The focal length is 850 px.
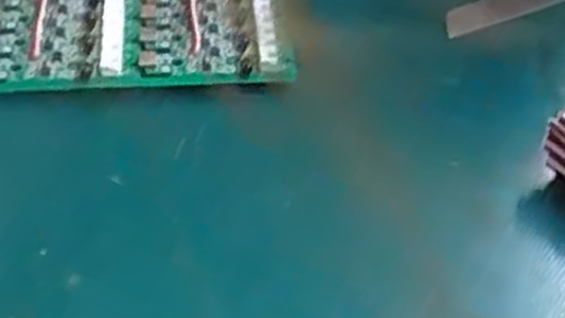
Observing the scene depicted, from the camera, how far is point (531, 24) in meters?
0.381

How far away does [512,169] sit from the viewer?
0.327 metres

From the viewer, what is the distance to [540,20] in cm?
38.2

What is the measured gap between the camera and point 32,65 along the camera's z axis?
349 millimetres

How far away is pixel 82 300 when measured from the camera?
0.932 ft

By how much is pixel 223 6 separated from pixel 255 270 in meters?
0.135

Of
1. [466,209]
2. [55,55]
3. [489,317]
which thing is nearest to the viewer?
[489,317]

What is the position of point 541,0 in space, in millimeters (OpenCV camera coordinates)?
(121, -74, 390)

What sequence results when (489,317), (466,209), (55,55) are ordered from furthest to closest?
1. (55,55)
2. (466,209)
3. (489,317)

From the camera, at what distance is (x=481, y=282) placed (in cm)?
29.3

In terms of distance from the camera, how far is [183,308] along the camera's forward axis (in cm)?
28.4

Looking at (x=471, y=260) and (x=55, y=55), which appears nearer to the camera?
(x=471, y=260)

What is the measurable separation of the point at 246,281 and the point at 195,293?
0.058 feet

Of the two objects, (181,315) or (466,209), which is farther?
(466,209)

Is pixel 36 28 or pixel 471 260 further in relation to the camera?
pixel 36 28

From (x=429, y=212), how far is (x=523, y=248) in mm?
37

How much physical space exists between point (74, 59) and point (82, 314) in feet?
0.386

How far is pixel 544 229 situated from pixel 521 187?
1.9cm

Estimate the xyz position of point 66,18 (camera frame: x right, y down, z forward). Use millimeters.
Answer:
(-91, -59, 371)

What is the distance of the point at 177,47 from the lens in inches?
14.24

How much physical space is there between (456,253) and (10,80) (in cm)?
18.6

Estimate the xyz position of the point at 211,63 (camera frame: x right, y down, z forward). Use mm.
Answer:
(-29, -40, 356)

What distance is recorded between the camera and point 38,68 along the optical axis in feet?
1.147
